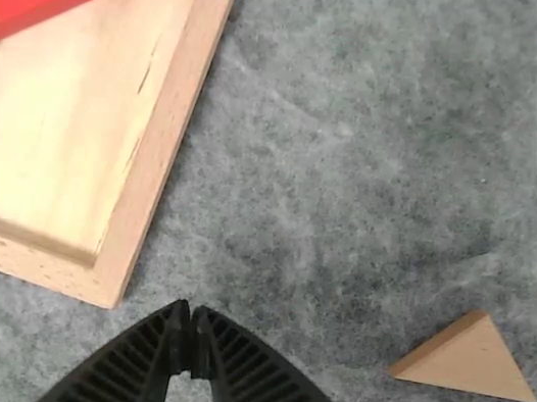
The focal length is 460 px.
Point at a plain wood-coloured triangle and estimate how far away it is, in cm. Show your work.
Position in the image: (466, 359)
Edges: (462, 390), (476, 311)
Size in the image = √((476 - 462)² + (390 - 311)²) = 80 px
Actual size ≈ 2.4 cm
Distance from the camera = focal length × actual size / size in the image = 460 × 2.4 / 80 = 13.8 cm
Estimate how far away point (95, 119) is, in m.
0.138
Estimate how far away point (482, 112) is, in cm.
14.3
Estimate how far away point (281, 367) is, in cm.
10.0
